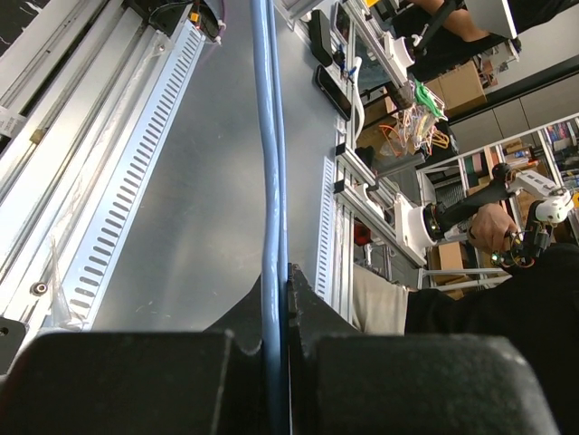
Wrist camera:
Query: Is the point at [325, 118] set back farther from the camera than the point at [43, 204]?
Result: yes
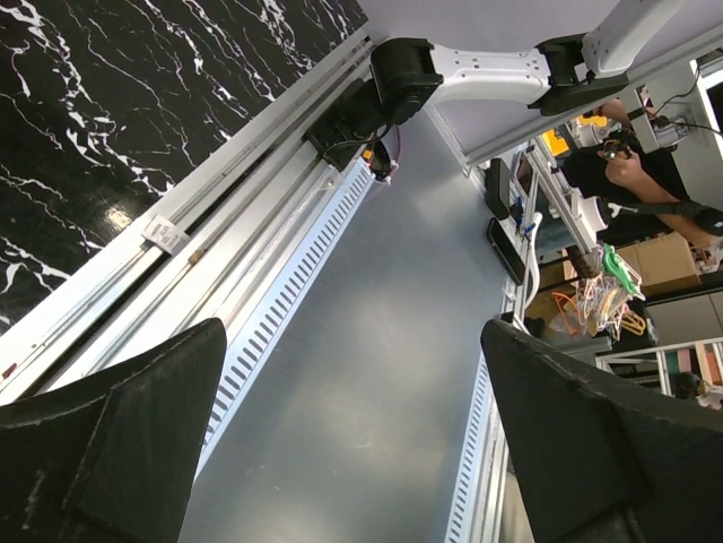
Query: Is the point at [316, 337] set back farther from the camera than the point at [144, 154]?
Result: yes
